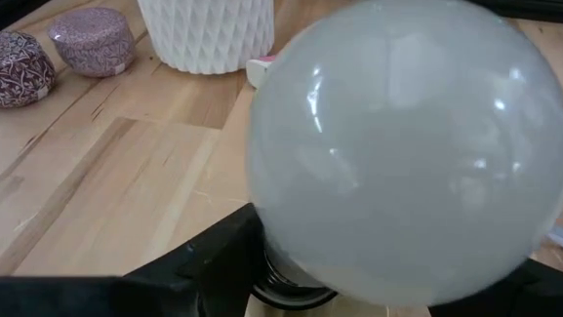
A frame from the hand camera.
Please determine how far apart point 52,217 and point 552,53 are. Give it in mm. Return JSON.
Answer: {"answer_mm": 489}
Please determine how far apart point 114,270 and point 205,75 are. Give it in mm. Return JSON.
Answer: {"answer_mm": 185}
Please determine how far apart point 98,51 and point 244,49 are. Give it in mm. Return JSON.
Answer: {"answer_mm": 121}
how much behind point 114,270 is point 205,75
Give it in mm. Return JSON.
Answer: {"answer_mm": 120}
